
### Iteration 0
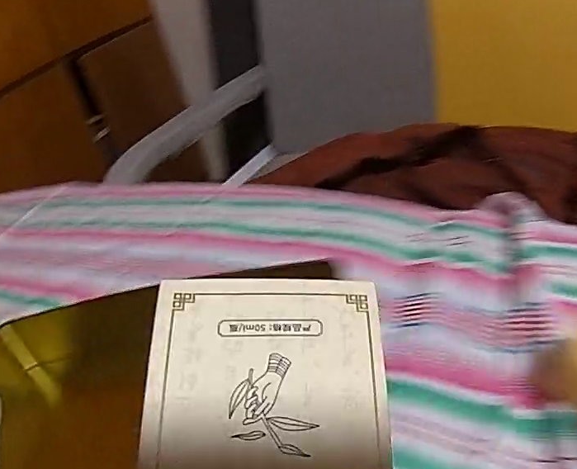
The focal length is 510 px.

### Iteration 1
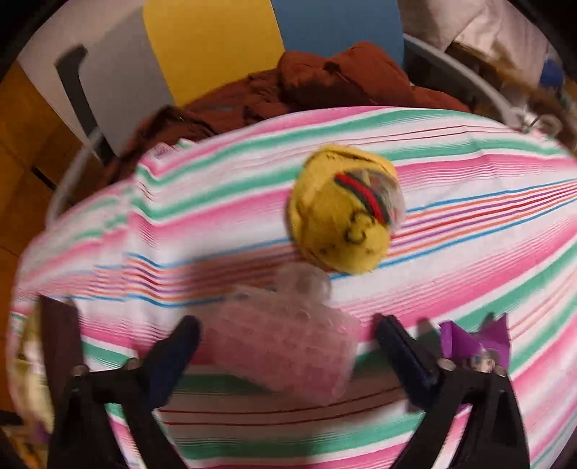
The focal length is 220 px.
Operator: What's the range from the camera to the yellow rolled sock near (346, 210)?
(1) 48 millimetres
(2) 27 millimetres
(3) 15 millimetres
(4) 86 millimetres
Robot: 4
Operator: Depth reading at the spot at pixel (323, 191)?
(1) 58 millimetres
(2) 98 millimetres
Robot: 2
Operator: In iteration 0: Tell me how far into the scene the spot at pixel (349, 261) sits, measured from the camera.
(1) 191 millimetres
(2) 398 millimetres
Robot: 2
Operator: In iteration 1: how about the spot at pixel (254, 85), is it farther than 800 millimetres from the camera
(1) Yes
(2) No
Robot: 2
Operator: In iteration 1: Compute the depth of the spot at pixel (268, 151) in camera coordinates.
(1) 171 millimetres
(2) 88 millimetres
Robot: 1
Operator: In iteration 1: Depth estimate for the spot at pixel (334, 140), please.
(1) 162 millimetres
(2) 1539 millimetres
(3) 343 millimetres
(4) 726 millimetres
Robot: 1
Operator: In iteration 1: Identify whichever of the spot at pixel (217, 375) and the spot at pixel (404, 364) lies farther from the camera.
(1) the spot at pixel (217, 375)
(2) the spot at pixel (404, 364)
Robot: 1
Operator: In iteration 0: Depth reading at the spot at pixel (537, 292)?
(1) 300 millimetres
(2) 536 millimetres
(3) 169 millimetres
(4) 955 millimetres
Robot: 1
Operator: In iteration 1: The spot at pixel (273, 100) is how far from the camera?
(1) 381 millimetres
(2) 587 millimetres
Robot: 1
